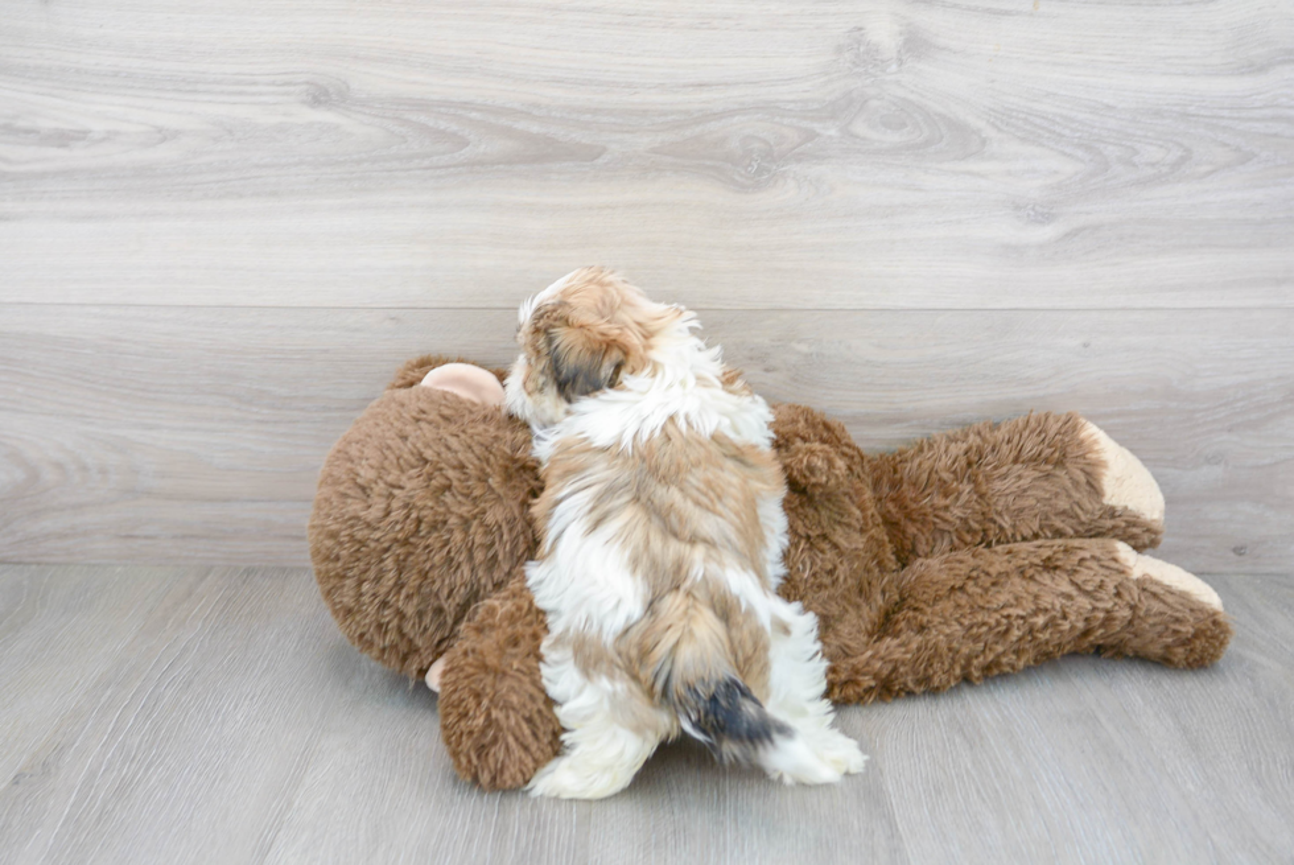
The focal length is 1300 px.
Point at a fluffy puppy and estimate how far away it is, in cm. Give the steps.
Position in the image: (660, 550)
Edge pixels: (585, 268), (724, 760)
Span in pixels = √((724 - 585)² + (760 - 268)²) = 511 px
Physical span ≈ 28.7 cm
Distance = focal length × physical span / span in pixels = 1300 × 28.7 / 511 = 73.0 cm
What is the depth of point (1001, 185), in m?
0.876
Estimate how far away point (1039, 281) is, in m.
0.895
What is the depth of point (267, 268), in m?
0.899
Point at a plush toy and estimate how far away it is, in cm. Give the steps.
Position in the image: (852, 555)
Edge pixels: (310, 548), (1215, 594)
Span in pixels = √((1215 - 310)² + (594 - 548)²) = 906 px
Physical span ≈ 57.1 cm
Distance = focal length × physical span / span in pixels = 1300 × 57.1 / 906 = 81.9 cm
